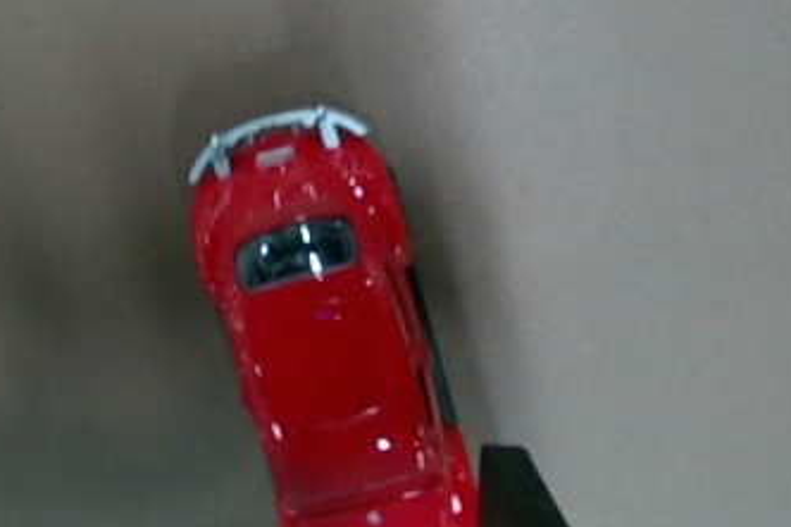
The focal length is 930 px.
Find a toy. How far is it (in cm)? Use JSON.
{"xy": [301, 234], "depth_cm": 17.6}
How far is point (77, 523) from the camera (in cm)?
22.8
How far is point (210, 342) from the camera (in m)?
0.219
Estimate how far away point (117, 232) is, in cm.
21.5
